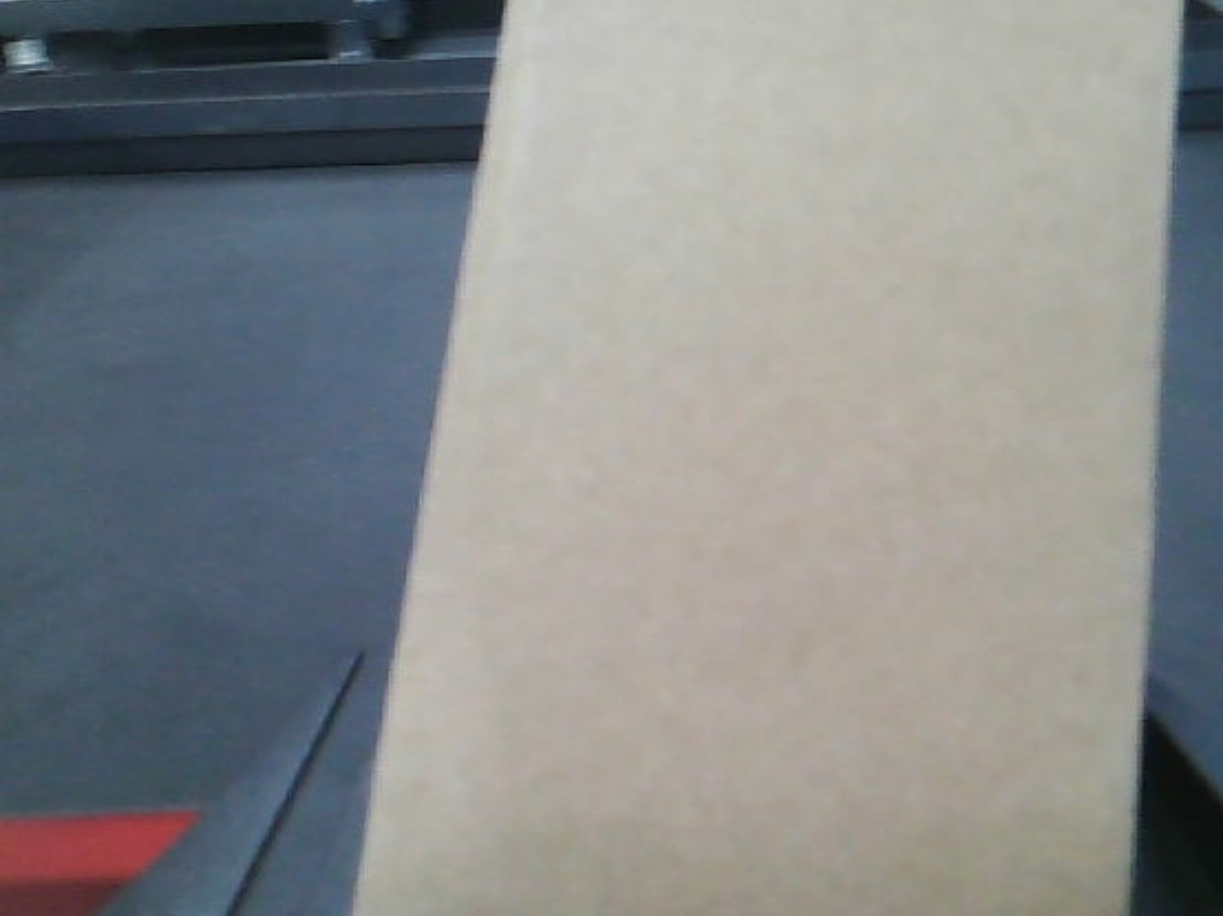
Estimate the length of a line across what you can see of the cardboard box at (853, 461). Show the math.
Actual span ≈ 5.4 cm
Edges: (434, 437), (1153, 479)
Span in the image = sqrt((1153 - 434)^2 + (479 - 437)^2) = 720 px
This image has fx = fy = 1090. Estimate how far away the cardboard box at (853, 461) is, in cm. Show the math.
Depth = focal length * actual span / span in the image = 1090 * 5.4 / 720 = 8.2 cm
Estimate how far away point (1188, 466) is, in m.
0.682
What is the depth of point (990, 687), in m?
0.079
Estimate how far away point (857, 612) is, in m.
0.080
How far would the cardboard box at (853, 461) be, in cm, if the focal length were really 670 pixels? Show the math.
Depth = focal length * actual span / span in the image = 670 * 5.4 / 720 = 5.0 cm
